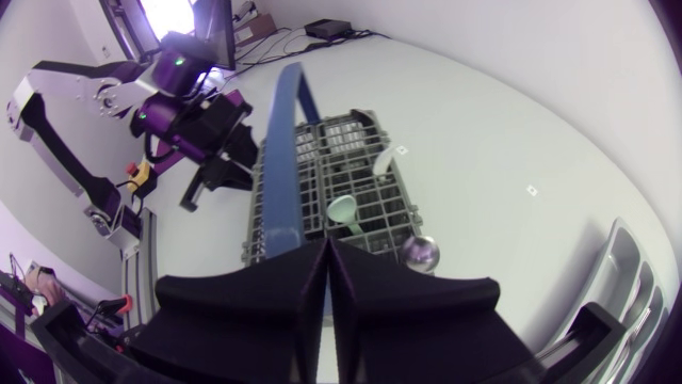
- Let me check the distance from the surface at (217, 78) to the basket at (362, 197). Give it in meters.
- 1.032 m
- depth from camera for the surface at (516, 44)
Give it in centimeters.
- 36.8 cm
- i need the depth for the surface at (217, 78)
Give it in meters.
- 0.949 m
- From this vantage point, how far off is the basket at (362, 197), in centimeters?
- 21.1 cm
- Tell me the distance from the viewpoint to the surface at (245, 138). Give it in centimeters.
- 29.6 cm
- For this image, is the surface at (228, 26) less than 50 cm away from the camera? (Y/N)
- N
